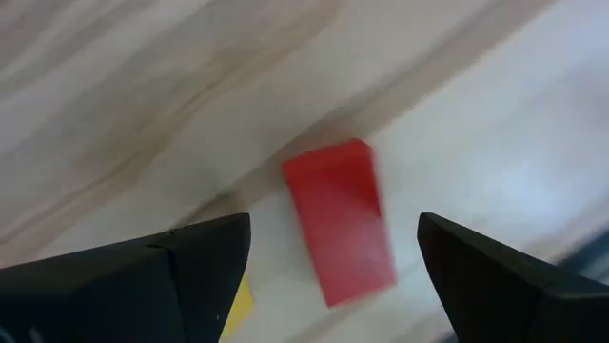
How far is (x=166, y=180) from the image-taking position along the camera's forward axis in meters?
0.11

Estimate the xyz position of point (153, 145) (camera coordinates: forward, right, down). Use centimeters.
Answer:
(10.6, -5.3, -1.0)

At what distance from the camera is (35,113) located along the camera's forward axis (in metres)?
0.09

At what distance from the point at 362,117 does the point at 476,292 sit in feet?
0.23

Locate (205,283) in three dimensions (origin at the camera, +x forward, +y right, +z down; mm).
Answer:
(71, -24, 25)

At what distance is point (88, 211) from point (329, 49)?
0.338 ft

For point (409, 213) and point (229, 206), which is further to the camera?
point (409, 213)

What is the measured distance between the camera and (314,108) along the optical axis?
114mm

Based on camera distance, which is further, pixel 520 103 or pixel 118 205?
pixel 520 103

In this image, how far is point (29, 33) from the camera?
8.6cm

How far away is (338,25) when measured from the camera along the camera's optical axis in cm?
10.4

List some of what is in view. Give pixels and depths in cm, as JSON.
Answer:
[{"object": "red block", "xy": [342, 221], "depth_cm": 11.6}]

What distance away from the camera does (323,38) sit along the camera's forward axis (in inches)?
4.11

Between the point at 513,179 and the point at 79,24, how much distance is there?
0.603 ft

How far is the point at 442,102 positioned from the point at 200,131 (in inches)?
3.72

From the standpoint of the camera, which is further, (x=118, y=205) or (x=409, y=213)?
(x=409, y=213)

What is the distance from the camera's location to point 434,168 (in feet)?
0.45

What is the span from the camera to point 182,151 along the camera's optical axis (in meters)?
0.11
